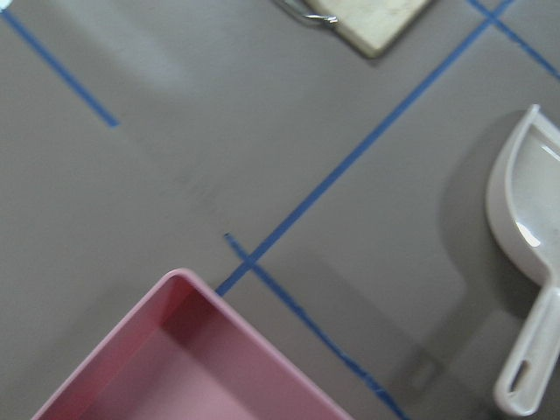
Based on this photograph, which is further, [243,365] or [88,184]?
[88,184]

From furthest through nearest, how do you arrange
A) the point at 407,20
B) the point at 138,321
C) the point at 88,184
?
the point at 407,20, the point at 88,184, the point at 138,321

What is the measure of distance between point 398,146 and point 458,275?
0.150 metres

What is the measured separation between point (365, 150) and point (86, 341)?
34.5cm

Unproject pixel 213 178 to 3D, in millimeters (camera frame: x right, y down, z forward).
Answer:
(-71, -36, 432)

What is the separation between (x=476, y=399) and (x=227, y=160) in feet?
1.148

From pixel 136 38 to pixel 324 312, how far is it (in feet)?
1.197

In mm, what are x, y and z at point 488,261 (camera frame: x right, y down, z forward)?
(219, 51, 428)

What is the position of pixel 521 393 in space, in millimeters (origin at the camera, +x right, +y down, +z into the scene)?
(195, 146, 327)

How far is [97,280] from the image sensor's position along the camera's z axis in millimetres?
408

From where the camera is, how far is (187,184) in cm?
42.9

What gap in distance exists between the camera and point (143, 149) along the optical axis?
43.4cm

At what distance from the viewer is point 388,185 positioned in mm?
438

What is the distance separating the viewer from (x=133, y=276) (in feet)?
1.342

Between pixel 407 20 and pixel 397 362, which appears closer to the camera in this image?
pixel 397 362

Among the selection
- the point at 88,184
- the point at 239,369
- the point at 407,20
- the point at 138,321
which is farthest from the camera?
the point at 407,20

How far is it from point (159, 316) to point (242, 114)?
22.6 centimetres

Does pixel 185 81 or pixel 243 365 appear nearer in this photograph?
pixel 243 365

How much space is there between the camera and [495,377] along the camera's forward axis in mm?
407

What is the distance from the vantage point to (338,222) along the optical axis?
1.406ft

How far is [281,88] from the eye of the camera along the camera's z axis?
45.3 cm

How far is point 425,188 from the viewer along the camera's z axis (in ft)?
1.442

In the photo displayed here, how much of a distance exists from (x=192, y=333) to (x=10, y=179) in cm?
24.8
